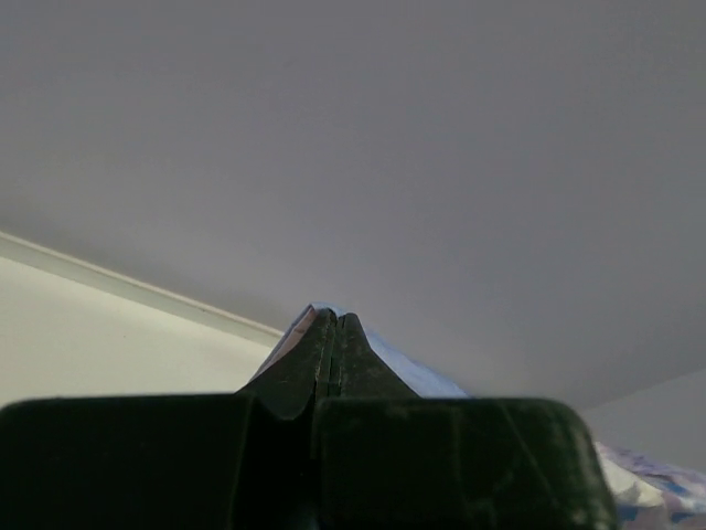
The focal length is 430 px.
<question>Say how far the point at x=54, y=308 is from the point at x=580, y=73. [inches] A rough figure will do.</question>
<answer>Approximately 23 inches.</answer>
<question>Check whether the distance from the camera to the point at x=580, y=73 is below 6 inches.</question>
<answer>No</answer>
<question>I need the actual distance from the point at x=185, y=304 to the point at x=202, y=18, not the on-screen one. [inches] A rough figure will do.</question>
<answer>Best guess: 15 inches.</answer>
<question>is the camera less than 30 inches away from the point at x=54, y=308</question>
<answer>Yes</answer>
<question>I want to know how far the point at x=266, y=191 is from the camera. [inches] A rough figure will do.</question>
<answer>It's roughly 18 inches from the lens.</answer>
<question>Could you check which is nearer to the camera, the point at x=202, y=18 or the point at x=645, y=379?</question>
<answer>It looks like the point at x=202, y=18 is nearer.</answer>
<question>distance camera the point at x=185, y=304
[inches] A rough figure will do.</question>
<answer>Its depth is about 23 inches.</answer>
